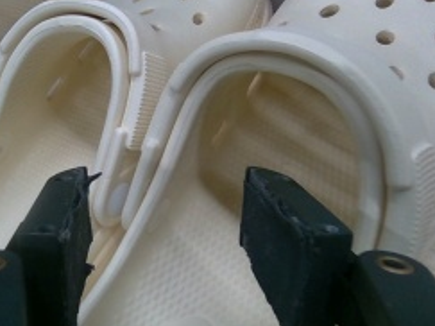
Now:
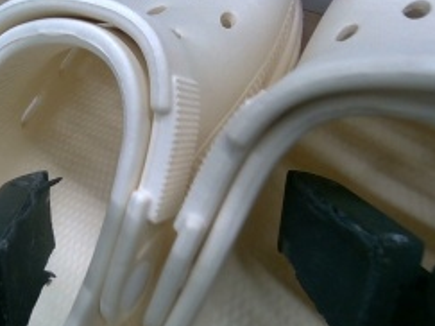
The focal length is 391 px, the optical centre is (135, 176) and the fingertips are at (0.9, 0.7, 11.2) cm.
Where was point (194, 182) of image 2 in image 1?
[152, 118]
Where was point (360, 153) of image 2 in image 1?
[301, 120]
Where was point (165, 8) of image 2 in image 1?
[153, 10]
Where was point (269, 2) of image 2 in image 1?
[232, 6]
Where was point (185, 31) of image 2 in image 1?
[164, 26]
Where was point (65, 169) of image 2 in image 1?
[79, 134]
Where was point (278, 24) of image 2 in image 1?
[241, 22]
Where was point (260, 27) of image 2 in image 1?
[223, 24]
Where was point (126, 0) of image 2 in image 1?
[125, 5]
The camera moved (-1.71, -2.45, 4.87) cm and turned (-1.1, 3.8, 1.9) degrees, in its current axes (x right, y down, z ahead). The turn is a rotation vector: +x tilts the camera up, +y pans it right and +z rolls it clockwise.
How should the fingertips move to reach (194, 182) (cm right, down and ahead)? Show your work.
In image 1: (152, 118)
Lens distortion: small
With the camera's turn undone = (152, 118) rotated by (1.1, -3.8, -1.9) degrees = (124, 110)
Disparity in y = 110 − 182 = -72 px
Pixels from centre = 110 − 176 = -66 px
Depth = (focal length × move down − pixels from centre × move ahead) ÷ disparity = (391 × (-2.45) − (-66) × 4.87) ÷ (-72) = (-957.95 − (-321.42)) ÷ (-72) = -636.53 ÷ (-72) = 8.8 cm
Right of the camera = (x − centre x) × depth ÷ focal length = (194 − 135) × 8.8 ÷ 391 = 1.3 cm
Down from the camera = (y − centre y) × depth ÷ focal length = (182 − 176) × 8.8 ÷ 391 = 0.1 cm
From the fingertips = (right, down, depth) − fingertips = (1.3, 0.1, 8.8) − (0.9, 0.7, 11.2) = (0.4, -0.6, -2.4) cm
Would closing now pinch that exact spot? maybe
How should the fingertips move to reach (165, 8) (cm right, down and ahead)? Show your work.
In image 1: (153, 10)
Lens distortion: small
With the camera's turn undone = (153, 10) rotated by (1.1, -3.8, -1.9) degrees = (121, 1)
Disparity in x = 121 − 165 = -44 px
Pixels from centre = 121 − 135 = -14 px
Depth = (focal length × move right − pixels from centre × move ahead) ÷ disparity = (391 × (-1.71) − (-14) × 4.87) ÷ (-44) = (-668.61 − (-68.18)) ÷ (-44) = -600.43 ÷ (-44) = 13.6 cm
Right of the camera = (x − centre x) × depth ÷ focal length = (165 − 135) × 13.6 ÷ 391 = 1.0 cm
Down from the camera = (y − centre y) × depth ÷ focal length = (8 − 176) × 13.6 ÷ 391 = -5.8 cm
From the fingertips = (right, down, depth) − fingertips = (1.0, -5.8, 13.6) − (0.9, 0.7, 11.2) = (0.1, -6.5, 2.4) cm
Would closing now pinch that exact spot? no
